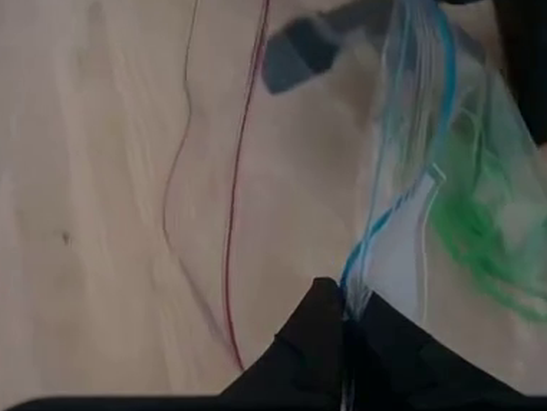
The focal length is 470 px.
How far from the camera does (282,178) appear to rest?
0.835ft

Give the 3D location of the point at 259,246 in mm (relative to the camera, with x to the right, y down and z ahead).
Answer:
(-7, 22, 251)

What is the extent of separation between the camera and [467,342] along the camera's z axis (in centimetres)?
20.9

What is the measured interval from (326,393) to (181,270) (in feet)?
0.704

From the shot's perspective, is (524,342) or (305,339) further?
(524,342)

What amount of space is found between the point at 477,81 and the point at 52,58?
0.272 meters

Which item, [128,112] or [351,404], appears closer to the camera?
[351,404]

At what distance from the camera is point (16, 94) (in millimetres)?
329

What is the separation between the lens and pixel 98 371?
0.880 ft

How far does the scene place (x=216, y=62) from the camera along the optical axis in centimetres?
28.2

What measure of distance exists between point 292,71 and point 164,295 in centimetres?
14.5

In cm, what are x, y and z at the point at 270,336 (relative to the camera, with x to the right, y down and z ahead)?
(-0.1, 6.8, 24.0)

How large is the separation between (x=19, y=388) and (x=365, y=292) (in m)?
0.271

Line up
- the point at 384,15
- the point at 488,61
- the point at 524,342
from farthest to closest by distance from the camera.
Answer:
the point at 384,15
the point at 488,61
the point at 524,342

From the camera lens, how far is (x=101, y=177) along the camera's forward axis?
0.293m

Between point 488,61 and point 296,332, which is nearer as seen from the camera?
point 296,332

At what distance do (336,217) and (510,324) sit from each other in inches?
3.80

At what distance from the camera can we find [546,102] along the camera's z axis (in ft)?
0.658

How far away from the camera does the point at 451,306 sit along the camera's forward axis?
214 mm

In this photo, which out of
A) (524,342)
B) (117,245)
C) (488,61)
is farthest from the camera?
(117,245)

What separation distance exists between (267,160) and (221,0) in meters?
0.109

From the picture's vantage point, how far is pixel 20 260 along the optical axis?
0.301 meters

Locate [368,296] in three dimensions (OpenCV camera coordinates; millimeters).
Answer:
(19, 18, 92)
